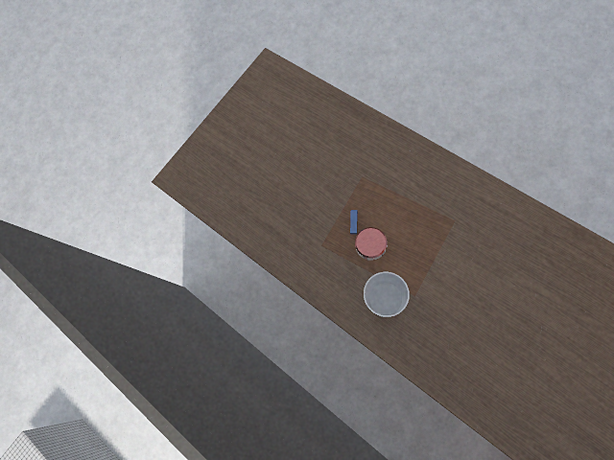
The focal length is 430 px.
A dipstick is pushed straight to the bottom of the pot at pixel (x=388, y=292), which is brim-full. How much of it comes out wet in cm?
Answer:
8.6
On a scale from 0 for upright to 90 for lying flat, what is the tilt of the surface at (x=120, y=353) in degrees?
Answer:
0
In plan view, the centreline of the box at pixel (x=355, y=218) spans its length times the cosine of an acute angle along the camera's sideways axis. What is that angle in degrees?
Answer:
87
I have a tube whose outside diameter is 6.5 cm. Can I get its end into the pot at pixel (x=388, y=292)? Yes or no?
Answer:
Yes
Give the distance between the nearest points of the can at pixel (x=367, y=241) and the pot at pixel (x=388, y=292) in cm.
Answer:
5.8
